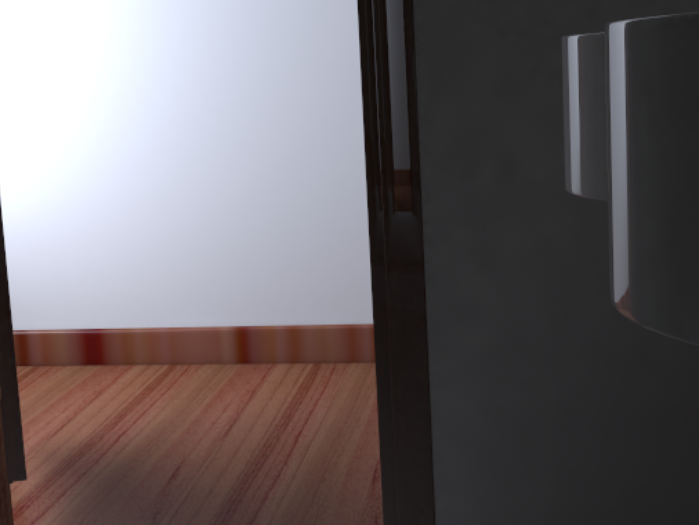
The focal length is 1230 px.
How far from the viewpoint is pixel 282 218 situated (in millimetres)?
3517

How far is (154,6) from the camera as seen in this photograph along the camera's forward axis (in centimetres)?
346

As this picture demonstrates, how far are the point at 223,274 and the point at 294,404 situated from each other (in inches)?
23.2

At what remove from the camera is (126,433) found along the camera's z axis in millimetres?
2938

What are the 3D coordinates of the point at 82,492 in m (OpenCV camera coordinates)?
(-0.56, 0.48, 2.53)

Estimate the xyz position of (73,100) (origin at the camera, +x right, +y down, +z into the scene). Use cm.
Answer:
(-81, -48, 354)

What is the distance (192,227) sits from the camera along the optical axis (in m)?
3.56

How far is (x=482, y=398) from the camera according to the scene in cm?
191

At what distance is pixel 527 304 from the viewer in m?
1.87

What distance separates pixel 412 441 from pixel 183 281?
1.77 meters

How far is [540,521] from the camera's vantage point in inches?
75.8

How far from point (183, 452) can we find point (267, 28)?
129 centimetres

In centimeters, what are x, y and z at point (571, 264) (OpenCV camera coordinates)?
(32, 0, 185)

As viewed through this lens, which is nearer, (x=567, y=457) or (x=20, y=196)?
(x=567, y=457)

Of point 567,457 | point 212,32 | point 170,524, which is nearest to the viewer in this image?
point 567,457

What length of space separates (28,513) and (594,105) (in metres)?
1.60

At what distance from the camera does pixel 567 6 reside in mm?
1794

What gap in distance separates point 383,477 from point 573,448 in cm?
32

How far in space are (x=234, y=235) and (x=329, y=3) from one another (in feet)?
2.33

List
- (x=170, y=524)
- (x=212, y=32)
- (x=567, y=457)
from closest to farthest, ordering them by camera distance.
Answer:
(x=567, y=457) < (x=170, y=524) < (x=212, y=32)

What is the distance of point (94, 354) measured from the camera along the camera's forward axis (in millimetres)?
3637

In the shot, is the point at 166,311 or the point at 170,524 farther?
the point at 166,311
